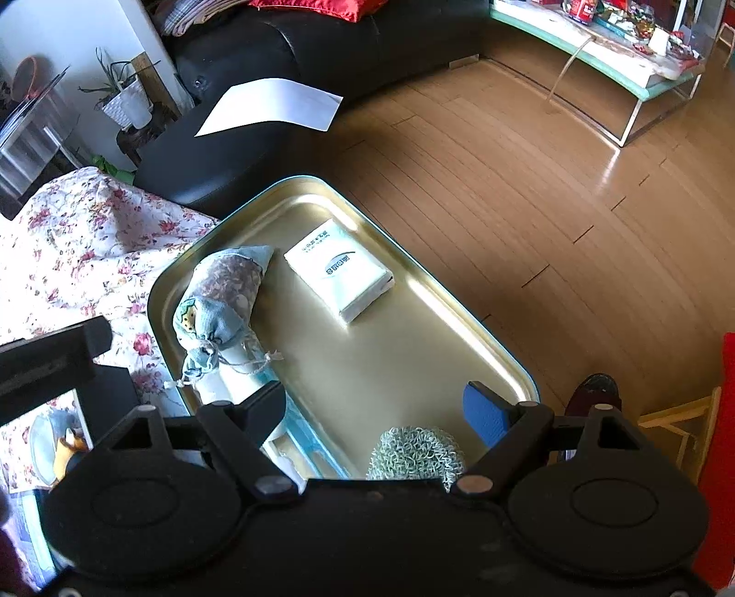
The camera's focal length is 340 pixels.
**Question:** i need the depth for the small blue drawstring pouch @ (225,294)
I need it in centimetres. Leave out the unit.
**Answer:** 22.4

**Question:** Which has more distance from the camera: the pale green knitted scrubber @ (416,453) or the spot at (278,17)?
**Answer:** spot at (278,17)

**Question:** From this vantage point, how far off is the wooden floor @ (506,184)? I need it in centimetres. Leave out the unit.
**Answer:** 72.9

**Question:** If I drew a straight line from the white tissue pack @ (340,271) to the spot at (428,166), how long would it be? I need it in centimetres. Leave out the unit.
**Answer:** 63.5

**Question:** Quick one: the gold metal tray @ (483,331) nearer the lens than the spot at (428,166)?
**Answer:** Yes.

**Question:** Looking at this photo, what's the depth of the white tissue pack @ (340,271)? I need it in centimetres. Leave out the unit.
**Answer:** 24.3

